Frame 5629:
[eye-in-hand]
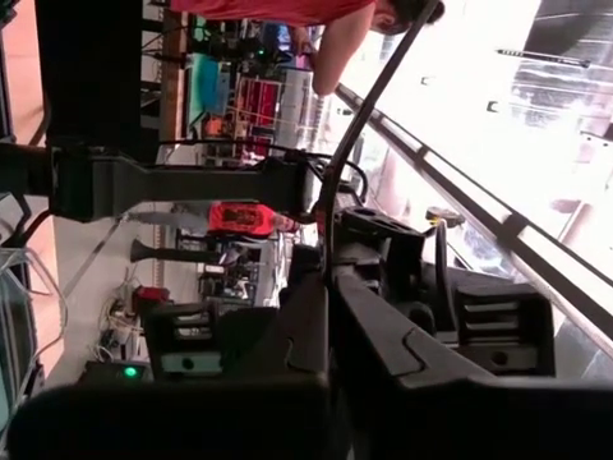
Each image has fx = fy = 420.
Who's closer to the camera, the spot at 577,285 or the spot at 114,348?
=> spot at 577,285
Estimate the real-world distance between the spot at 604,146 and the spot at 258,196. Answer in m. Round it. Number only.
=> 2.8
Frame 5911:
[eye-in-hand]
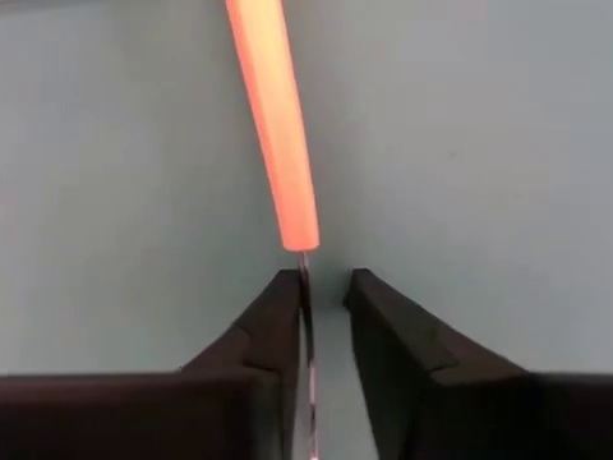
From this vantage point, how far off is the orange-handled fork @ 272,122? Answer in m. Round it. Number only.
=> 0.1
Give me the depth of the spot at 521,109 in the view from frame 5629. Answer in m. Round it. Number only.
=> 3.2
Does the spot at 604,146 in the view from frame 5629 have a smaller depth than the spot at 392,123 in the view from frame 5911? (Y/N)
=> N.
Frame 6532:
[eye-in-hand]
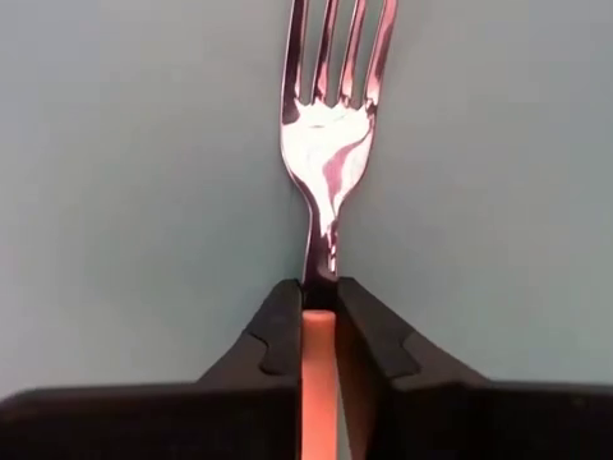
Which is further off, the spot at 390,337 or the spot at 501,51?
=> spot at 501,51
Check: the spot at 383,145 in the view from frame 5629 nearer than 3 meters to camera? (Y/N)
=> N.
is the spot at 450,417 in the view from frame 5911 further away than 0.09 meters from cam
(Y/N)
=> N.
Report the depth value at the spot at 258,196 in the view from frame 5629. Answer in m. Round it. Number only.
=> 0.5
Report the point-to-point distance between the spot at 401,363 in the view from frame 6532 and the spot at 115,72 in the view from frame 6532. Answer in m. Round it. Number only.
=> 0.1
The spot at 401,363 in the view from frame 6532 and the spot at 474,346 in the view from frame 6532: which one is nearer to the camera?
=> spot at 401,363 in the view from frame 6532
